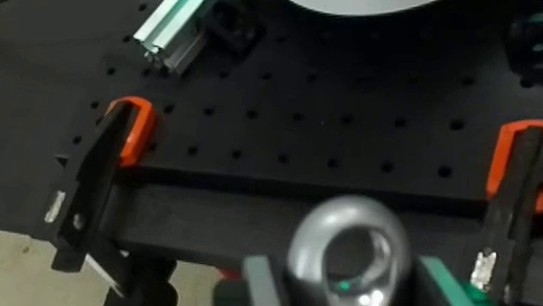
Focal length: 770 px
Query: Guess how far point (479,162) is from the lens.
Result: Looking through the camera, point (479,162) is about 34.6 centimetres away.
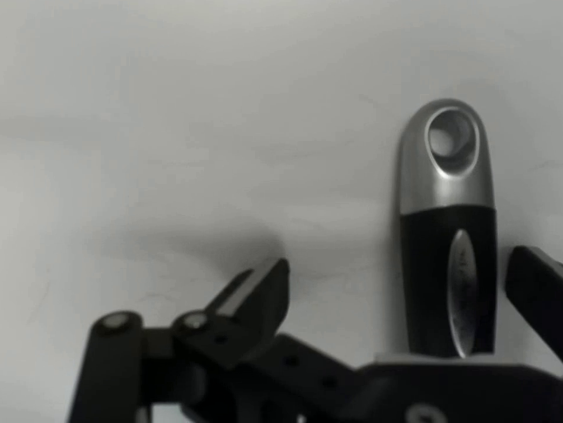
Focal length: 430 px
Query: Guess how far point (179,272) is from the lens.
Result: Looking through the camera, point (179,272) is about 14.3 centimetres away.
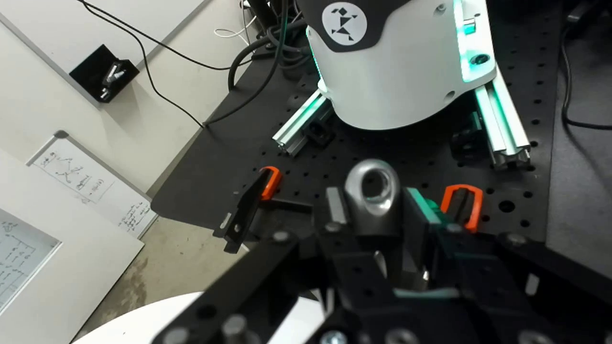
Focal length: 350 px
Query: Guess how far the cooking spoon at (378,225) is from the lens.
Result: Looking through the camera, the cooking spoon at (378,225) is about 15.7 centimetres away.
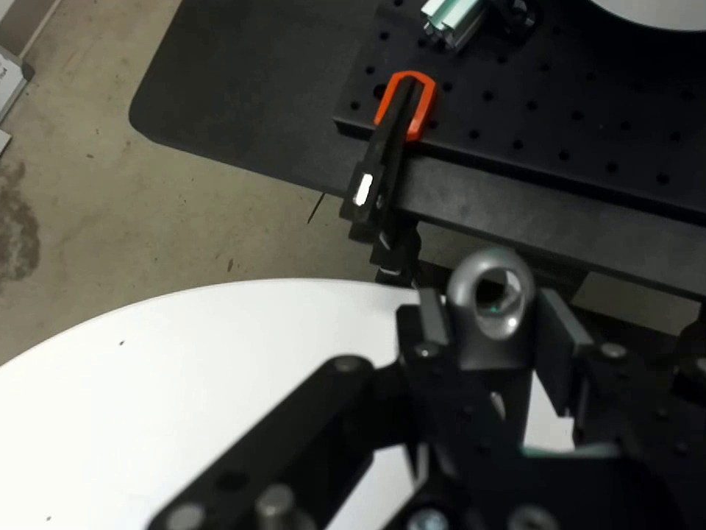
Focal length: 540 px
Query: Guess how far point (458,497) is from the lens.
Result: Looking through the camera, point (458,497) is about 8.4 centimetres away.
